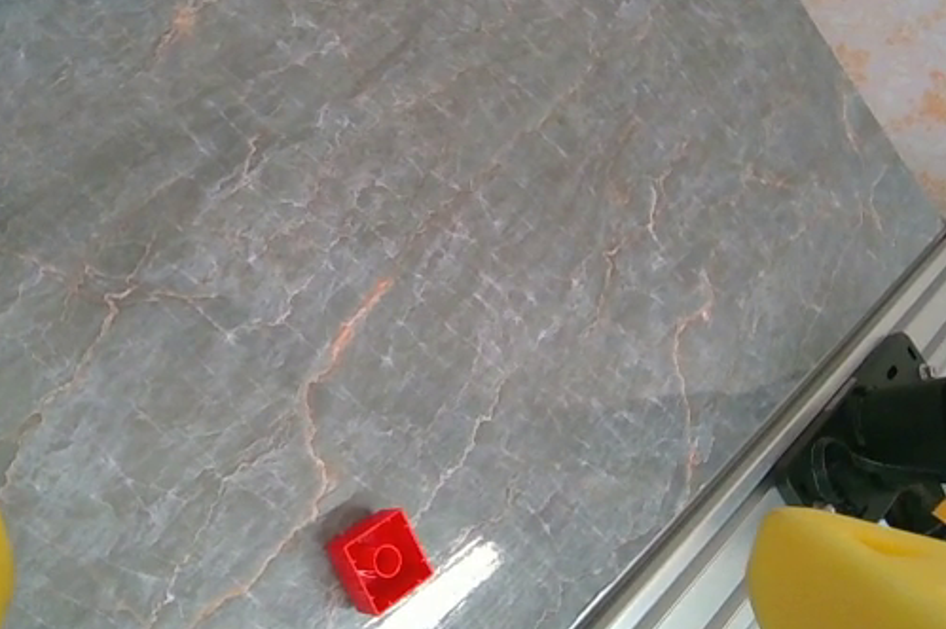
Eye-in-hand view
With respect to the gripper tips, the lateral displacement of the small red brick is 2mm to the right.
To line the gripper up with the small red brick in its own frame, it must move 180mm down.
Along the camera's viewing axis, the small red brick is 318mm out.
